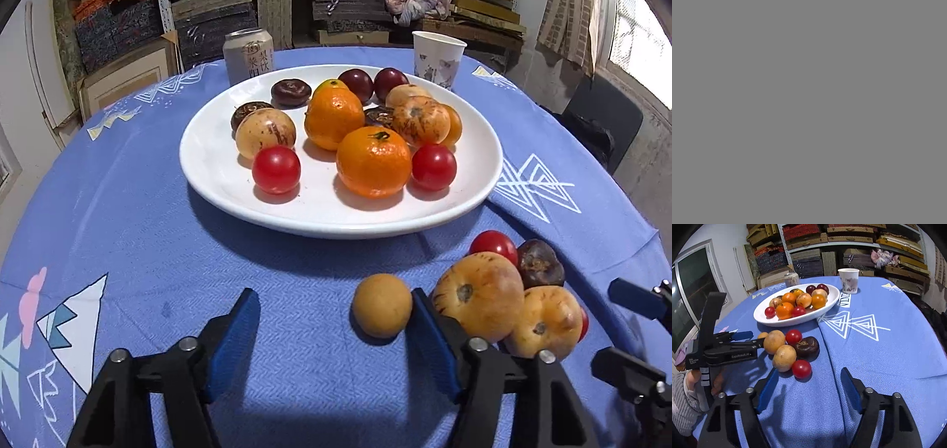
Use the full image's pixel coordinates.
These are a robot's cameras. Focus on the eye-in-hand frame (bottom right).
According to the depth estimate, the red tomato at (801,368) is 135 millimetres from the camera.
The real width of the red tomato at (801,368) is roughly 28 millimetres.
